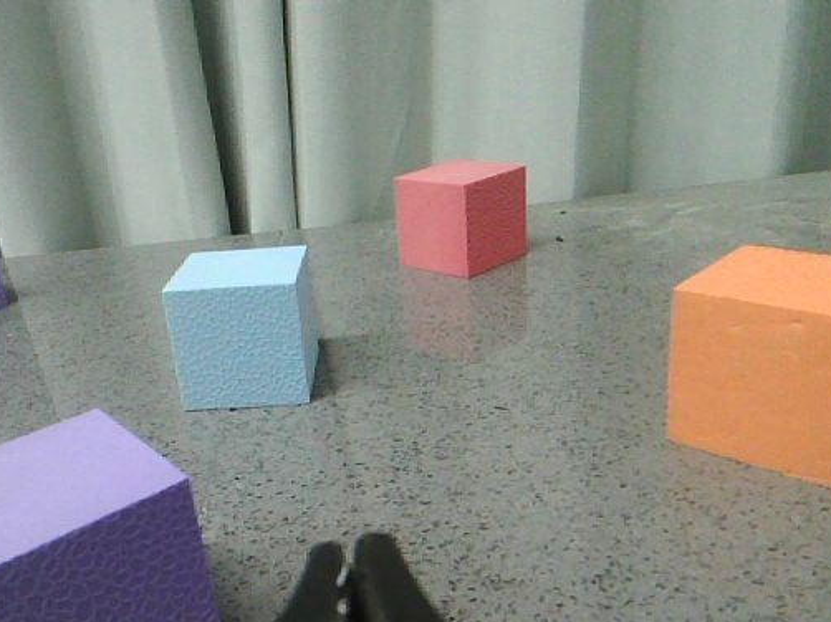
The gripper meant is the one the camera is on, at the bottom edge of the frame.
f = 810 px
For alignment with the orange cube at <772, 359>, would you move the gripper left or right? right
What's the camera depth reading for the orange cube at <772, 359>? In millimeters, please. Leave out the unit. 273
